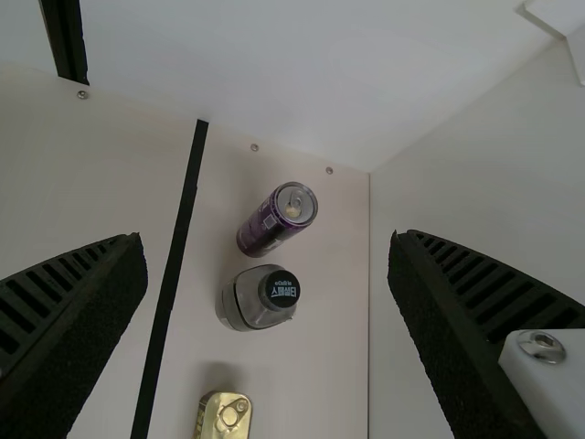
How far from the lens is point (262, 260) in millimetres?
531

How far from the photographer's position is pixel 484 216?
1.370 feet

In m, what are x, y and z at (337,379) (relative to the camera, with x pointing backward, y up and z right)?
(-0.519, -0.233, 0.065)

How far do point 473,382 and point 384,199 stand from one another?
565 mm

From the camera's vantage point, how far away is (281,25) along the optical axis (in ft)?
1.315

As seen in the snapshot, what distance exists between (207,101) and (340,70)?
199 mm

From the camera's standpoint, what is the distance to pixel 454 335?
0.234 ft

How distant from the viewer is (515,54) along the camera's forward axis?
0.407m

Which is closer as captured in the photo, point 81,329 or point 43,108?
point 81,329

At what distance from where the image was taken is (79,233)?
0.442 metres

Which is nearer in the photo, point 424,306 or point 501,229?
point 424,306

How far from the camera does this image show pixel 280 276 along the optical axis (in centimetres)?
35.7

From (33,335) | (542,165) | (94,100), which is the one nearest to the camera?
(33,335)

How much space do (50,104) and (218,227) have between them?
0.279m

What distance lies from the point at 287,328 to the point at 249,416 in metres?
0.131

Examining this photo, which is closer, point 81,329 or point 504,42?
point 81,329

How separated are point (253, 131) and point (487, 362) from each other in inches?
21.87

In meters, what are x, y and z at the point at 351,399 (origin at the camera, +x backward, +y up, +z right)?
(-0.518, -0.262, 0.085)

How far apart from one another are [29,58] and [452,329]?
0.600 m

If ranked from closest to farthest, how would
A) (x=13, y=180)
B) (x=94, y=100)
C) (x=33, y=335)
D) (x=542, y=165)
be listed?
1. (x=33, y=335)
2. (x=542, y=165)
3. (x=13, y=180)
4. (x=94, y=100)

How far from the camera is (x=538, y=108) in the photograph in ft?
1.262

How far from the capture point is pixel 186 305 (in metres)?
0.466

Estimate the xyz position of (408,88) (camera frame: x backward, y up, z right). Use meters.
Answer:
(-0.473, 0.173, 0.152)
